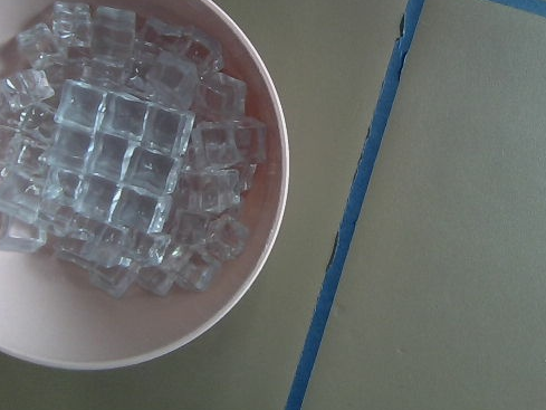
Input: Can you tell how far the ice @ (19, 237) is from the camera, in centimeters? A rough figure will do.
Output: Somewhere near 30 cm.
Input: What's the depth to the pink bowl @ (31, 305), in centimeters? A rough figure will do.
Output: Approximately 29 cm.
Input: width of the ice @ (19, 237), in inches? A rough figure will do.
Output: Maybe 1 in.
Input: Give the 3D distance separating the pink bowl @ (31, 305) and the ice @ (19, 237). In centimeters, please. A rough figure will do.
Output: roughly 4 cm
